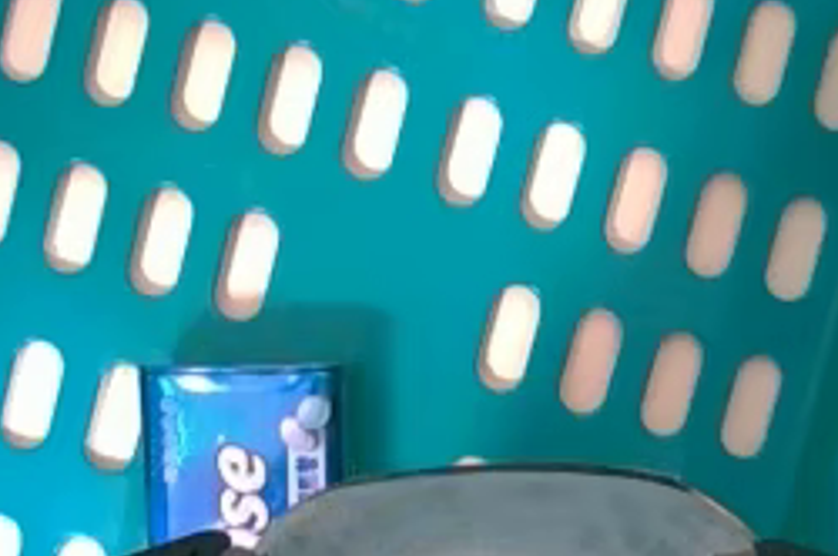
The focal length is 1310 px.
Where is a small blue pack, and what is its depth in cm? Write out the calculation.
Position in the image: (239, 440)
Edges: (145, 455), (340, 455)
Apparent size = 340 - 145 = 195 px
Real size ≈ 3.7 cm
Depth = focal length · real size / apparent size = 1310 · 3.7 / 195 = 24.9 cm
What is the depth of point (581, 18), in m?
0.271
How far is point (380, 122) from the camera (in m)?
0.270
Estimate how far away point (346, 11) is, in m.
0.267
